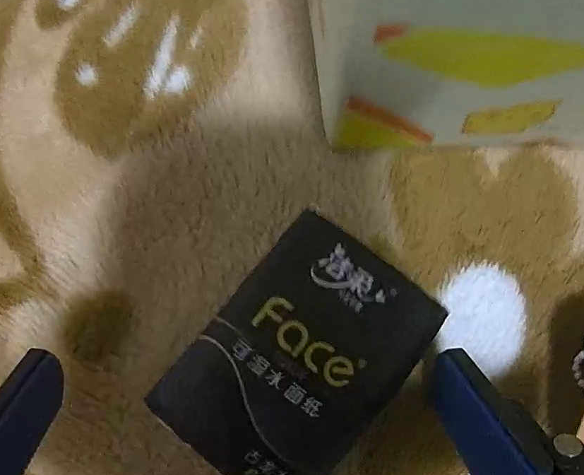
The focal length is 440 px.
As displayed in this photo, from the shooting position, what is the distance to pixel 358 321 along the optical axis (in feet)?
0.328

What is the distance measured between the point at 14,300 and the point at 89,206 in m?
0.047

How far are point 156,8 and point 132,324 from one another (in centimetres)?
12.4

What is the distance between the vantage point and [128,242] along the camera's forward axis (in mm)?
130

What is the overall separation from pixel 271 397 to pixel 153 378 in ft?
0.139

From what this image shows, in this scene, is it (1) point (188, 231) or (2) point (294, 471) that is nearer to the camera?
(2) point (294, 471)

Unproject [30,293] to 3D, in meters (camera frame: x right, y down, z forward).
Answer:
(-0.091, 0.020, 0.133)

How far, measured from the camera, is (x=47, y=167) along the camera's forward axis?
0.464ft

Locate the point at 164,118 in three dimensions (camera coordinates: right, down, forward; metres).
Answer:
(-0.043, -0.040, 0.140)

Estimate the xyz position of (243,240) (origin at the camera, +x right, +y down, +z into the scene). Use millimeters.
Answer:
(-14, 1, 129)

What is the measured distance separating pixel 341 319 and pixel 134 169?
0.084 metres

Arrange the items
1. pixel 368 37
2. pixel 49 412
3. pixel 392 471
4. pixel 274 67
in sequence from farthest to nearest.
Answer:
1. pixel 274 67
2. pixel 392 471
3. pixel 49 412
4. pixel 368 37

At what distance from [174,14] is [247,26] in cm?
3.2

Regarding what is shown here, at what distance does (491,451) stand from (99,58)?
0.180 meters

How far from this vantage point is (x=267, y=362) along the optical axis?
0.318 ft

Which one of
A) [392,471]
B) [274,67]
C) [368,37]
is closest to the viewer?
[368,37]

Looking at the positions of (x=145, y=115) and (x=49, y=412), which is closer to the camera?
(x=49, y=412)

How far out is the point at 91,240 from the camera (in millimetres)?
132

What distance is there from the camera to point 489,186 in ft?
0.441

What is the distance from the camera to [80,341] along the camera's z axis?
0.392 feet

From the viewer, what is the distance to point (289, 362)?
97 mm

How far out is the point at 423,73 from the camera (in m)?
0.084
